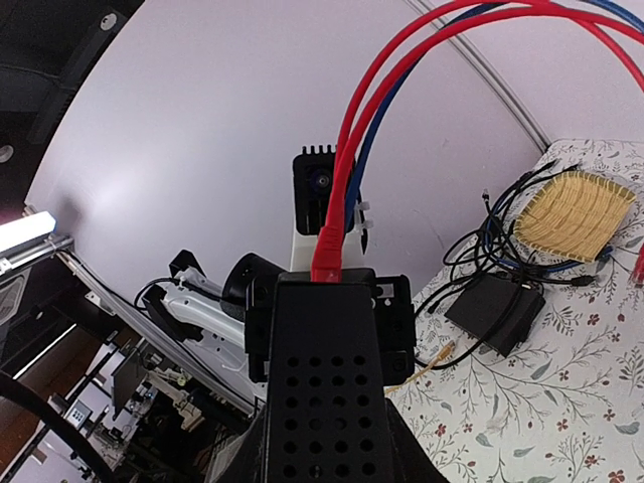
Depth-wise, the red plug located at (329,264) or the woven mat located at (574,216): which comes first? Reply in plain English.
Weighing the red plug located at (329,264) against the woven mat located at (574,216) for camera distance, the nearer is the red plug.
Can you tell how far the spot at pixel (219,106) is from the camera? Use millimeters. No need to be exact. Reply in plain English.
Relative to the camera, the spot at pixel (219,106) sits at a depth of 681 mm.
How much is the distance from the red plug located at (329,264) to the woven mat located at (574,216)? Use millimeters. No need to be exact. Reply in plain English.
The distance from the red plug located at (329,264) to the woven mat located at (574,216) is 527 mm.
